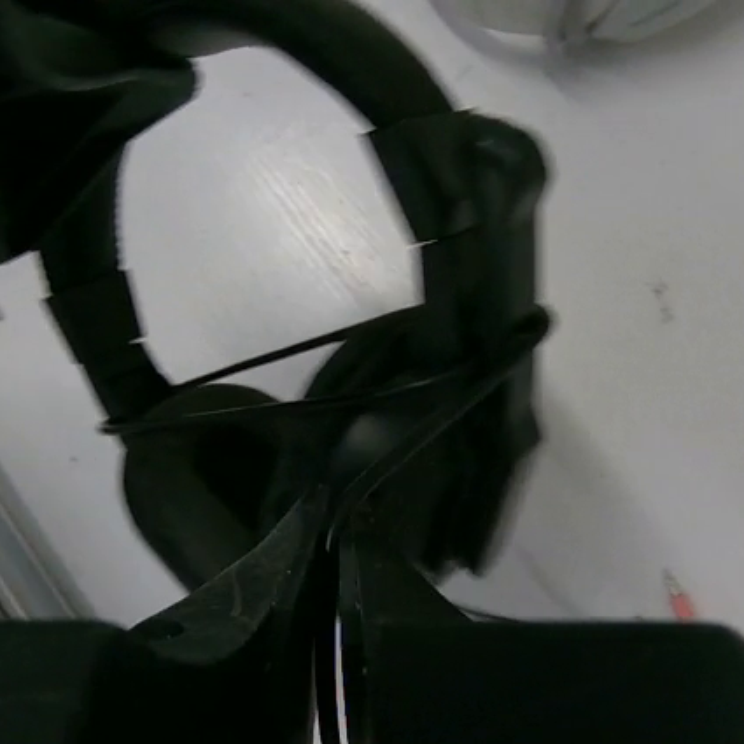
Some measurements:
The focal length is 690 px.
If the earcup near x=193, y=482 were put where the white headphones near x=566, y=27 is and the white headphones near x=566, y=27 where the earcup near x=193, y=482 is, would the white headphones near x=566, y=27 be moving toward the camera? Yes.
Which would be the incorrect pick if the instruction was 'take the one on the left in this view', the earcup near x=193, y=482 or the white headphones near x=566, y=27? The white headphones.
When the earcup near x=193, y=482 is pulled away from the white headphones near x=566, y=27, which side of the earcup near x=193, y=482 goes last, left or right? Right.
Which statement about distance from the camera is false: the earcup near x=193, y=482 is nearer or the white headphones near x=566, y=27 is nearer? The white headphones is nearer.
